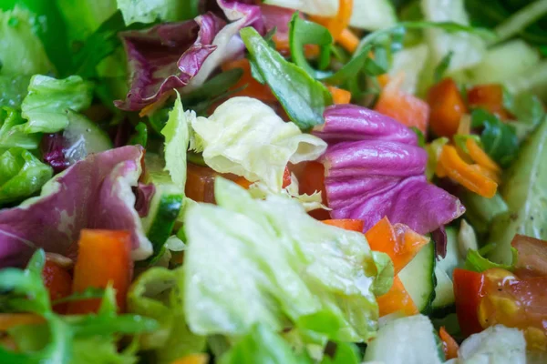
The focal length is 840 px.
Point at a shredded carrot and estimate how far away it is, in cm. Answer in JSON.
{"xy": [466, 173], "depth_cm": 24.5}
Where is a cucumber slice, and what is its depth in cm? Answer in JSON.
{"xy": [160, 206], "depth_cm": 19.3}
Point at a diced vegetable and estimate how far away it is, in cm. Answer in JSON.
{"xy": [102, 267], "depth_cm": 18.4}
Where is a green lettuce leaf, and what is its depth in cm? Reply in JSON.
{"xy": [277, 270], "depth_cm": 18.3}
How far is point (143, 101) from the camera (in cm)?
22.0
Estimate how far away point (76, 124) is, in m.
0.224
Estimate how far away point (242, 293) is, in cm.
17.9
